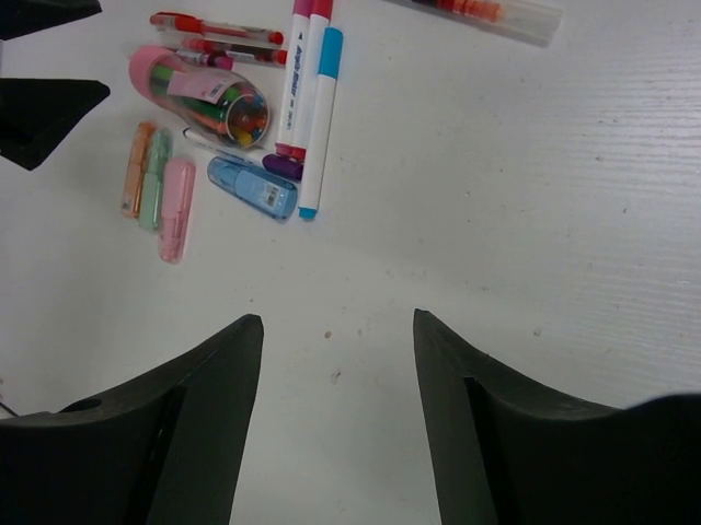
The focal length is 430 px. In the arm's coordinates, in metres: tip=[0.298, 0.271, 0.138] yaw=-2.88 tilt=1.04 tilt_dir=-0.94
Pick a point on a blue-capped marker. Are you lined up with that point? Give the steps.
Blue-capped marker: at (330, 65)
Spot straight below the gripper: (448, 309)
Offset right in the picture: about -0.067 m
Offset up in the picture: about 0.155 m
Picture right, in the arm's axes = (cos(yaw), sin(yaw)) = (cos(-2.88), sin(-2.88)) = (-0.966, -0.259)
Picture up, in the arm's axes = (-sin(yaw), cos(yaw)) = (0.259, -0.966)
Move = offset right * picture right + offset up * picture up = -0.067 * (-0.966, -0.259) + 0.155 * (0.259, -0.966) = (0.105, -0.132) m
New position = tip + move = (0.298, 0.271) + (0.105, -0.132) = (0.403, 0.139) m
Length of the move = sqrt(0.105^2 + (-0.132)^2) = 0.169 m
Lined up (within 0.02 m)? 0.169 >= 0.02, so no
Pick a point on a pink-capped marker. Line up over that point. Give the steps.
Pink-capped marker: at (179, 183)
Spot straight below the gripper: (448, 309)
Offset right in the picture: about -0.214 m
Offset up in the picture: about 0.099 m
Picture right, in the arm's axes = (cos(yaw), sin(yaw)) = (cos(-2.88), sin(-2.88)) = (-0.966, -0.259)
Picture up, in the arm's axes = (-sin(yaw), cos(yaw)) = (0.259, -0.966)
Move = offset right * picture right + offset up * picture up = -0.214 * (-0.966, -0.259) + 0.099 * (0.259, -0.966) = (0.232, -0.040) m
New position = tip + move = (0.298, 0.271) + (0.232, -0.040) = (0.530, 0.231) m
Length of the move = sqrt(0.232^2 + (-0.040)^2) = 0.235 m
Lined up before the move (within 0.02 m)? 0.235 >= 0.02, so no
